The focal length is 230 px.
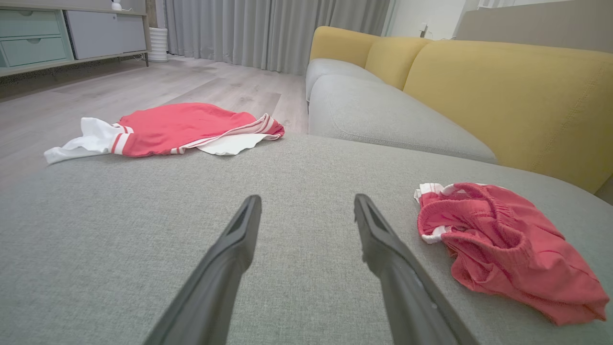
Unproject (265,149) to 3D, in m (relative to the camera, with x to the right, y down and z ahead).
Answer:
(-0.067, -0.055, 0.383)

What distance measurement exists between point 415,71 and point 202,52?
10.634 feet

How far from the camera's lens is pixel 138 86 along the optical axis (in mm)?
1842

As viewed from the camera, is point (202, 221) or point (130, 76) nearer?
point (202, 221)

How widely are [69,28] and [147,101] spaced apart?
763mm

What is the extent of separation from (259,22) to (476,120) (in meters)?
3.36

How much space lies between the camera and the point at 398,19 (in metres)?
2.69

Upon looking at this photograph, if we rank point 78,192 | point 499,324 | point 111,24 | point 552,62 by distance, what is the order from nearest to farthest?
point 499,324 < point 78,192 < point 552,62 < point 111,24

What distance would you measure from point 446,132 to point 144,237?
84.5 cm

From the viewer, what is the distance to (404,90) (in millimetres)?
1584

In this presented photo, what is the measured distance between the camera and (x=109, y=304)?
0.17 m

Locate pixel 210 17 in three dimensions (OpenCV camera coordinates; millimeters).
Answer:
(-1357, -2323, 3213)

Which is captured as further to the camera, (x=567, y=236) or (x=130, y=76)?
(x=130, y=76)

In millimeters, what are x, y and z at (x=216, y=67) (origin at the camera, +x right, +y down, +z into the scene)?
(-1175, -1501, 3014)

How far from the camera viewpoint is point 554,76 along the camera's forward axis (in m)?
0.63

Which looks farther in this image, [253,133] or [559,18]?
[559,18]

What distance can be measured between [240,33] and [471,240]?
12.989ft

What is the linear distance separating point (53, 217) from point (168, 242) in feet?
0.40

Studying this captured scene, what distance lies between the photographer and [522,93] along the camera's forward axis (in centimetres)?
72.2

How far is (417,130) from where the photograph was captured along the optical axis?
0.73 metres

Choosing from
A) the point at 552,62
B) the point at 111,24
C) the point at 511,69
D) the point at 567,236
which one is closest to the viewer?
the point at 567,236

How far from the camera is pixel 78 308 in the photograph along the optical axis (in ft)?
0.52

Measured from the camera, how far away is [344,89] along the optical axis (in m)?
1.09
